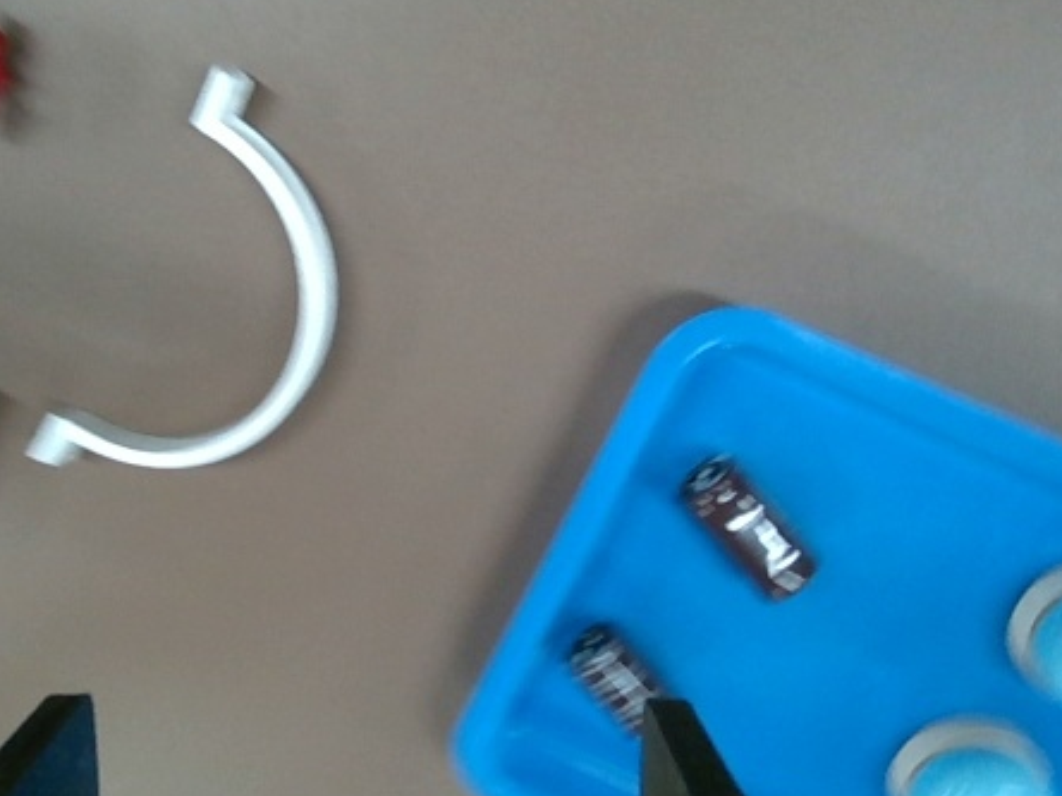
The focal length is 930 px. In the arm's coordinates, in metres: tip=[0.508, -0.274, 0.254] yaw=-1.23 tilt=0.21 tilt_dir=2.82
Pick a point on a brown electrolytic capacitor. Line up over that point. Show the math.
Brown electrolytic capacitor: pixel (718, 493)
Spot straight below the gripper: (477, 391)
Gap right in the picture ~ 0.103 m
Gap up in the picture ~ -0.038 m
Picture right, in the arm's axes = (cos(yaw), sin(yaw)) = (cos(-1.23), sin(-1.23)) = (0.334, -0.942)
Picture up, in the arm's axes = (-sin(yaw), cos(yaw)) = (0.942, 0.334)
Move = gap right * picture right + gap up * picture up = 0.103 * (0.334, -0.942) + (-0.038) * (0.942, 0.334) = (-0.001, -0.110) m
Target = tip + move = (0.508, -0.274) + (-0.001, -0.110) = (0.507, -0.384) m
Length of the move = sqrt((-0.001)**2 + (-0.110)**2) = 0.110 m
Lined up to begin with (within 0.02 m)? 0.110 >= 0.02, so no
